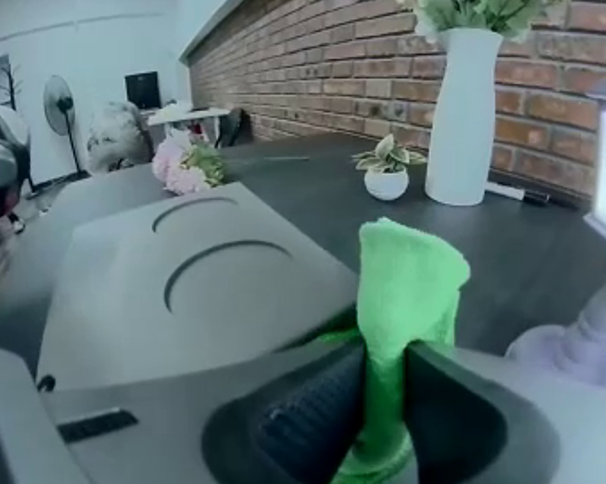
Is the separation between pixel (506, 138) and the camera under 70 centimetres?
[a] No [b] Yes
[b]
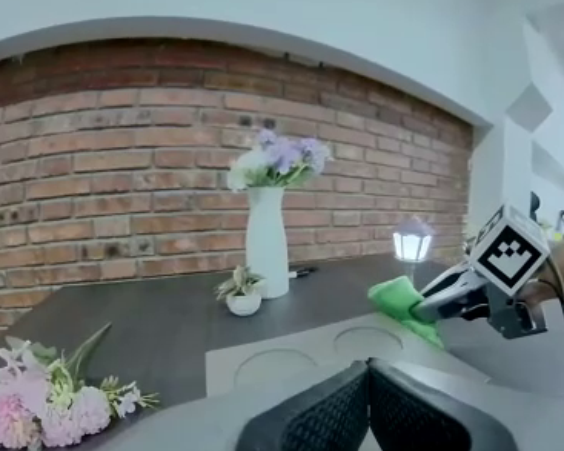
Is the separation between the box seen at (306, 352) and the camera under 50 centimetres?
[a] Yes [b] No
[a]
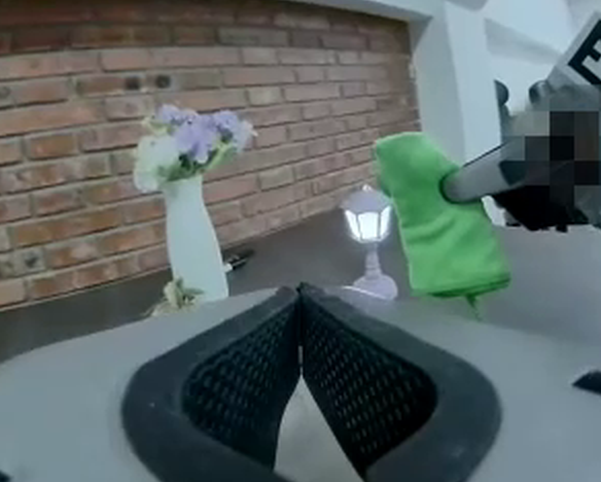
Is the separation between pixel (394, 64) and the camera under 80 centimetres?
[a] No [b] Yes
[a]
